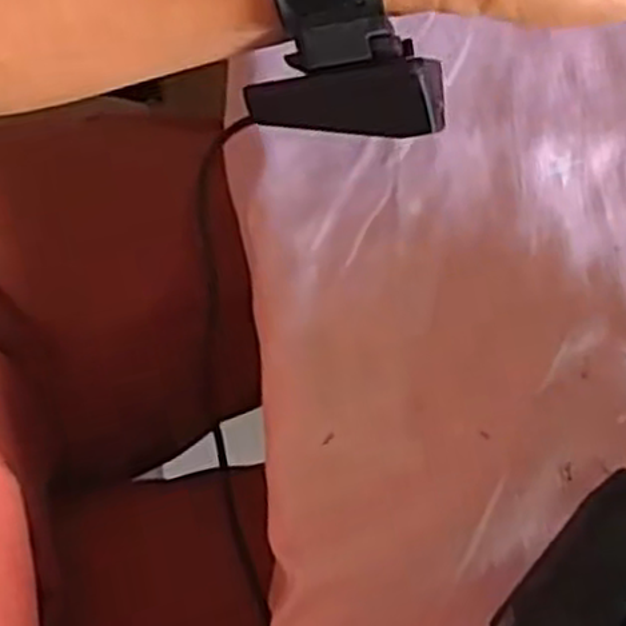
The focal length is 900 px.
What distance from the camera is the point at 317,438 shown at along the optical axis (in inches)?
13.62

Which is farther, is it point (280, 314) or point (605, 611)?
point (280, 314)

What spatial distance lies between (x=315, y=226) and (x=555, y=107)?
11.2cm

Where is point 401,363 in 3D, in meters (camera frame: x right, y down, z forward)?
(0.035, 0.019, 0.346)

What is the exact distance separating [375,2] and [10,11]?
0.119 metres

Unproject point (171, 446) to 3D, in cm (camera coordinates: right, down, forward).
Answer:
(-7.2, 7.0, 49.0)

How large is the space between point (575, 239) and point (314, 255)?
0.105 m

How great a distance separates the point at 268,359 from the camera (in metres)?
0.355

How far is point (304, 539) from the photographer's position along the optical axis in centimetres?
33.5

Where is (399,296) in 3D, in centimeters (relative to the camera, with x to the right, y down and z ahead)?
(3.5, -0.6, 35.2)

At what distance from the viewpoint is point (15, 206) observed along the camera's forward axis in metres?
0.461

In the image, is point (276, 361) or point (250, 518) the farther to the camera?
point (250, 518)

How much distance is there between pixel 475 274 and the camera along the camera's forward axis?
1.144 ft

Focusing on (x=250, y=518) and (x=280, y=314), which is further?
(x=250, y=518)

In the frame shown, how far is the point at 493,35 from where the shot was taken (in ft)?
1.249

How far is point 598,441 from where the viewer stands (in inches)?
12.88

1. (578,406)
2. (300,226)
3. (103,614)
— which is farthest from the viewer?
(103,614)

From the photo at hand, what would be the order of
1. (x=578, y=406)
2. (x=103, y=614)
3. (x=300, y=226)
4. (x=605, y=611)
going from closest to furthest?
(x=605, y=611)
(x=578, y=406)
(x=300, y=226)
(x=103, y=614)

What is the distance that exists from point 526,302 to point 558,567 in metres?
0.106

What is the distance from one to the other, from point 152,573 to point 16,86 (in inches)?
9.20

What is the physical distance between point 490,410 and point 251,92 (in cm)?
14.9

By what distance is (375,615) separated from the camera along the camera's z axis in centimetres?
32.5

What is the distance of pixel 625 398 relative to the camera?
332 millimetres
